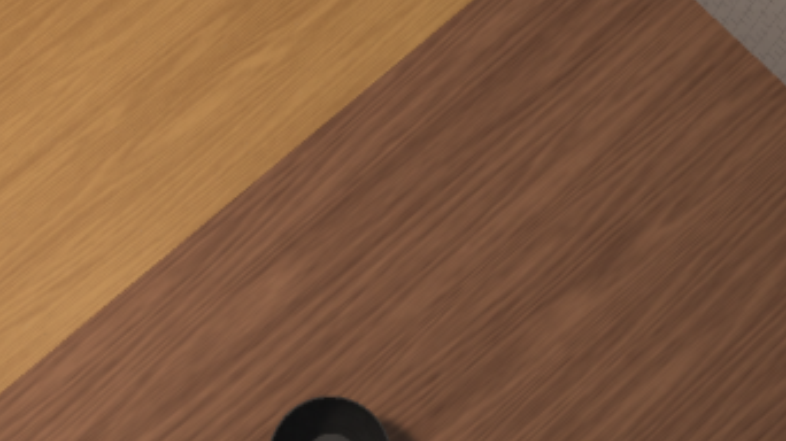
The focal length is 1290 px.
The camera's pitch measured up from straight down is 15 degrees.
